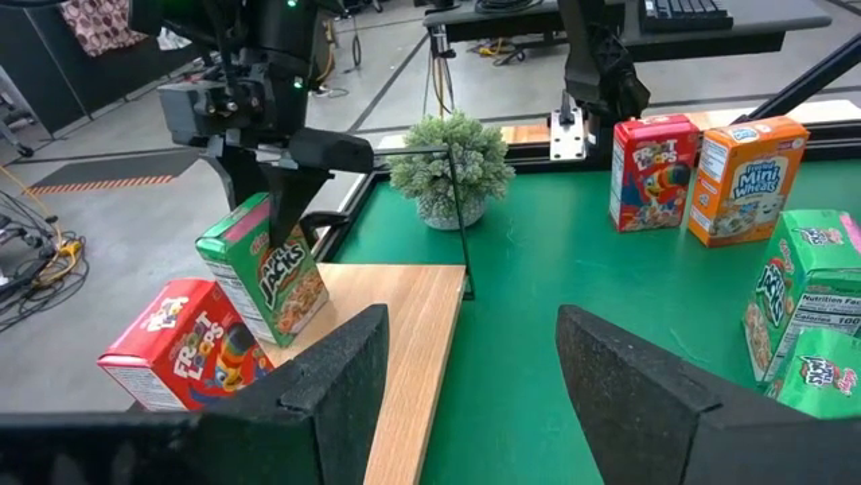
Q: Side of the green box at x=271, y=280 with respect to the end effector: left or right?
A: Left
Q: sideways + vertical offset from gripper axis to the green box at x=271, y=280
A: 6.0 inches to the left, then 4.0 inches down
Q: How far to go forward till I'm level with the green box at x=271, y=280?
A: 9.7 inches
